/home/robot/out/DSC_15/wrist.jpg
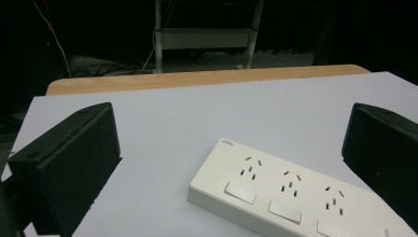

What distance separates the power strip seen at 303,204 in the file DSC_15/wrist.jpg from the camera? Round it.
About 22 centimetres.
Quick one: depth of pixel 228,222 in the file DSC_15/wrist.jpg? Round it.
About 23 centimetres.
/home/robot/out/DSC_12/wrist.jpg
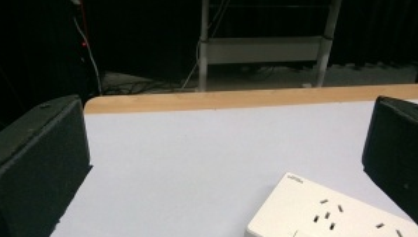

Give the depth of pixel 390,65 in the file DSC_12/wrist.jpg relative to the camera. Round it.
About 268 centimetres.
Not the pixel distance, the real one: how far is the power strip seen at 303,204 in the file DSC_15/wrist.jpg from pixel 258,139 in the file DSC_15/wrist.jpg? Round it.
About 13 centimetres.
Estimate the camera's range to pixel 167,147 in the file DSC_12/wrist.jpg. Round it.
About 38 centimetres.
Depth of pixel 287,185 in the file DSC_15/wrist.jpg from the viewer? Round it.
About 24 centimetres.
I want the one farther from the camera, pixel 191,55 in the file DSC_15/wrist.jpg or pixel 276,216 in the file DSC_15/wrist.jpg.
Pixel 191,55 in the file DSC_15/wrist.jpg.
